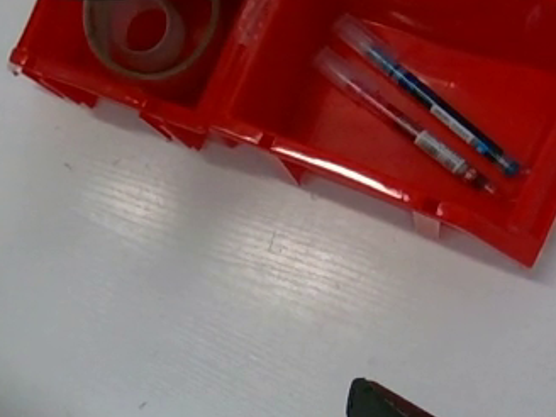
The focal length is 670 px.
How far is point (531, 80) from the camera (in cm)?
37.2
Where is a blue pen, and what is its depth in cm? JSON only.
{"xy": [353, 33], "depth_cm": 40.2}
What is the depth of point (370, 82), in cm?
40.0
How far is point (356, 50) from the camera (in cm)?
40.1
